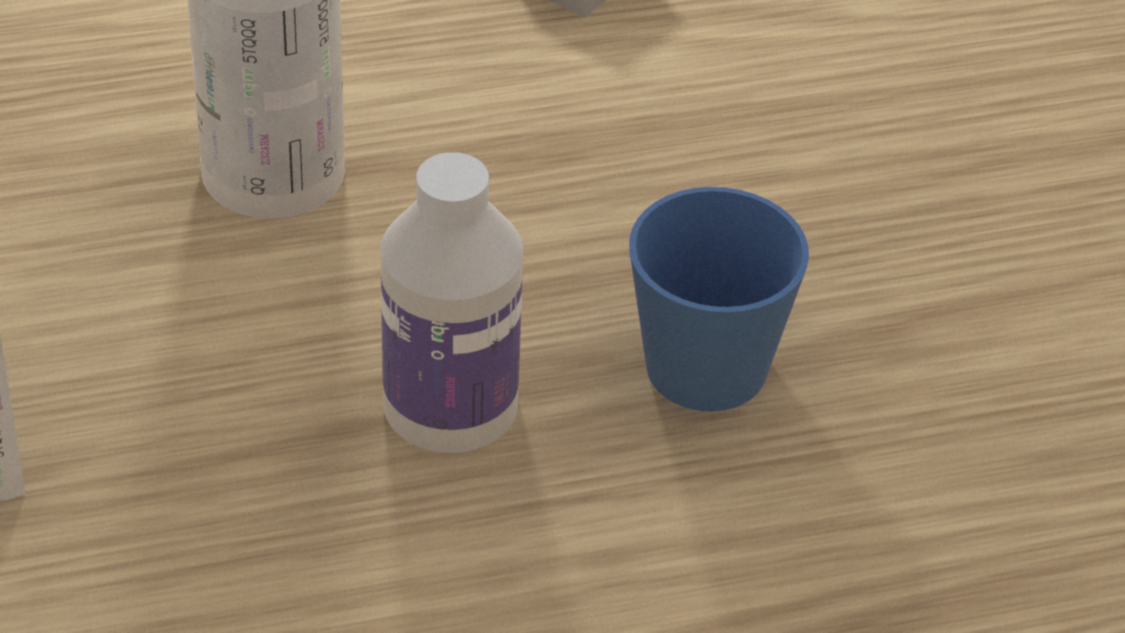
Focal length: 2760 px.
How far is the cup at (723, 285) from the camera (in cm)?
123.6
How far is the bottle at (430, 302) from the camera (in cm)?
118.3
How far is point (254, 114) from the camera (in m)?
1.27
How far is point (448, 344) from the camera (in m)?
1.17
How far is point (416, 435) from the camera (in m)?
1.22
